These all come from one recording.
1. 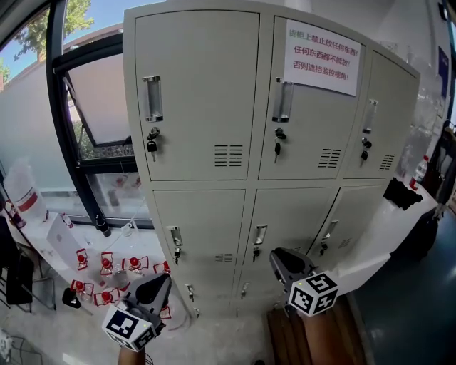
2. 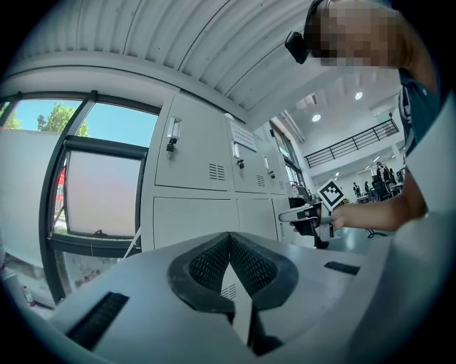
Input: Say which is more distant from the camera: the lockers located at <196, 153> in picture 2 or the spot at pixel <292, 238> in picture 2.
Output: The spot at pixel <292, 238> in picture 2.
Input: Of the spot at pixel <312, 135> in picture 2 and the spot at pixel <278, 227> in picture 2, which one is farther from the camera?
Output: The spot at pixel <312, 135> in picture 2, it's more distant.
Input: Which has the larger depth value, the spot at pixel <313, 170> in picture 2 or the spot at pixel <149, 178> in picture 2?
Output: The spot at pixel <313, 170> in picture 2 is farther.
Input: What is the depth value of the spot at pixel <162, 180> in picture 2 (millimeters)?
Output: 273 millimeters.
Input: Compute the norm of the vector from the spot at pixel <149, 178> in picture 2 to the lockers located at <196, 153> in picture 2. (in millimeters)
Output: Close to 181 millimeters.
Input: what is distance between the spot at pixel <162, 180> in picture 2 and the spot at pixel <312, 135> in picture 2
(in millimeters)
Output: Close to 8044 millimeters.
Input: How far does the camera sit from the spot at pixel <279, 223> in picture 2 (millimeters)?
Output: Estimated at 599 millimeters.
